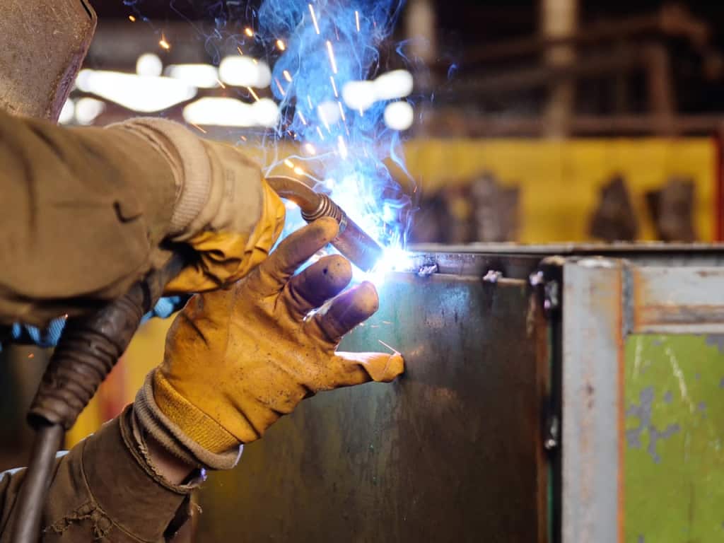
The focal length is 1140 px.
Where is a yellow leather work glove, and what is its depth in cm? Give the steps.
Pixel: (267, 343)
Edges: (167, 416), (369, 283)
Apparent size = √((369 − 167)² + (416 − 283)²) = 242 px
Physical size ≈ 20.1 cm
Distance = focal length × physical size / apparent size = 1140 × 20.1 / 242 = 94.7 cm
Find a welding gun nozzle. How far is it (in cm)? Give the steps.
Pixel: (329, 208)
Edges: (268, 177), (376, 261)
Apparent size = √((376 − 268)² + (261 − 177)²) = 137 px
Physical size ≈ 11.9 cm
Distance = focal length × physical size / apparent size = 1140 × 11.9 / 137 = 99.0 cm
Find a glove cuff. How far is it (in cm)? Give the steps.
Pixel: (190, 418)
Edges: (152, 379), (228, 450)
Apparent size = √((228 − 152)² + (450 − 379)²) = 104 px
Physical size ≈ 8.6 cm
Distance = focal length × physical size / apparent size = 1140 × 8.6 / 104 = 94.3 cm
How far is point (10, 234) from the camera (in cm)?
72.4
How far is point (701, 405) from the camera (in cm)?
83.0
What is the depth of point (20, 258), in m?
0.73
